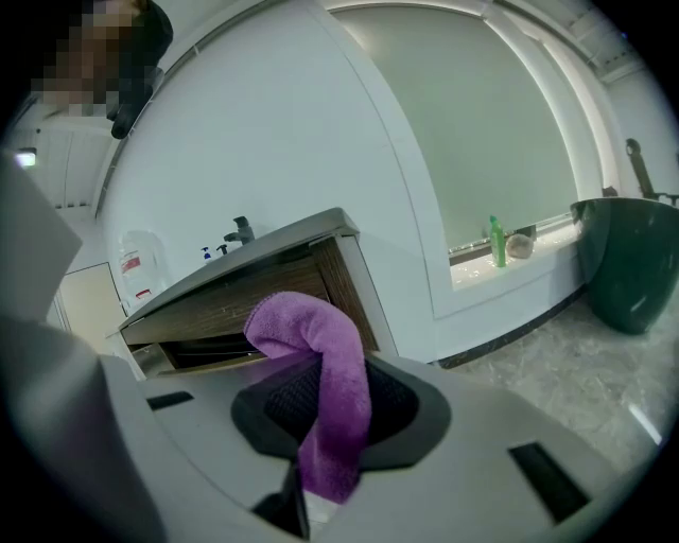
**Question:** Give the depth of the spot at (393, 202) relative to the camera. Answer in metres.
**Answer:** Approximately 0.533 metres.

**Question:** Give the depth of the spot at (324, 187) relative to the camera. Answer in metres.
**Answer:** Approximately 0.548 metres.

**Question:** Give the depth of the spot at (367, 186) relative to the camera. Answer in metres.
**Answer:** Approximately 0.531 metres.

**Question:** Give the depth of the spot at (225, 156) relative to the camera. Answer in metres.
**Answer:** Approximately 0.553 metres.

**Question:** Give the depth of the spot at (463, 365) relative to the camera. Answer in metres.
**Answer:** Approximately 0.641 metres.

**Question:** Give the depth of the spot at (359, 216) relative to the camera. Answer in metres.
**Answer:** Approximately 0.558 metres.

